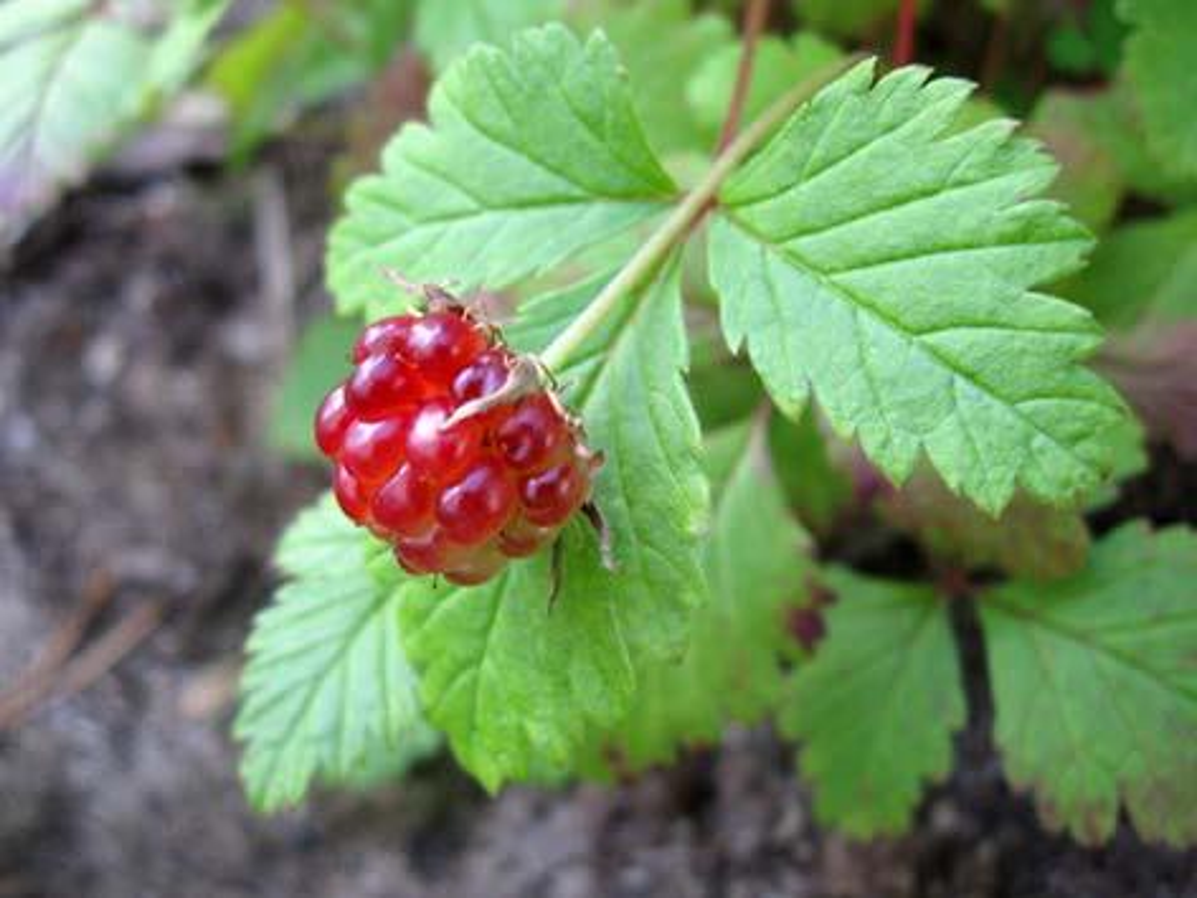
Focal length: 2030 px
Q1. Let's figure out how wide the green leaflet @ 919,292 is.
A1. Something like 1.1 inches.

Q2. To pick up the ripe red fruit, how wide is it across?
A2. Probably around 0.6 inches.

Q3. For this image, determine the depth of the ripe red fruit.
A3. Approximately 4.2 inches.

